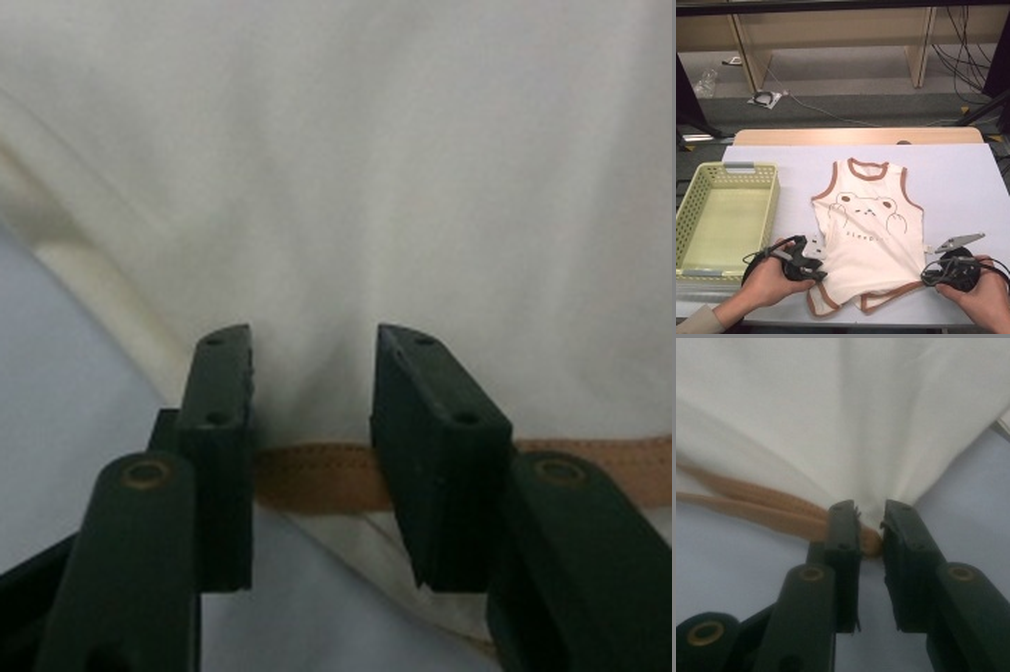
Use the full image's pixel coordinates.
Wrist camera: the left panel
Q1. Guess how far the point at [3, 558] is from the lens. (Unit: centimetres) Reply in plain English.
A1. The z-distance from the camera to the point at [3, 558] is 10.4 centimetres.

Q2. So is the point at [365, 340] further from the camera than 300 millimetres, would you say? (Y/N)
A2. N

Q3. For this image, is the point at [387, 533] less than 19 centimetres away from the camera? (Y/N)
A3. Y

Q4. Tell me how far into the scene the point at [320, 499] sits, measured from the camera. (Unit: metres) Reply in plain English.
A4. The distance between the lens and the point at [320, 499] is 0.098 metres.

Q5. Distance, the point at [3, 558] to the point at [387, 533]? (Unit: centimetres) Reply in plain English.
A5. In the real scene, the point at [3, 558] and the point at [387, 533] are separated by 7.0 centimetres, point to point.

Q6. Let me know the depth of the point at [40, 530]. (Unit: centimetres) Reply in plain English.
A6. The estimated depth of the point at [40, 530] from the camera is 10.6 centimetres.

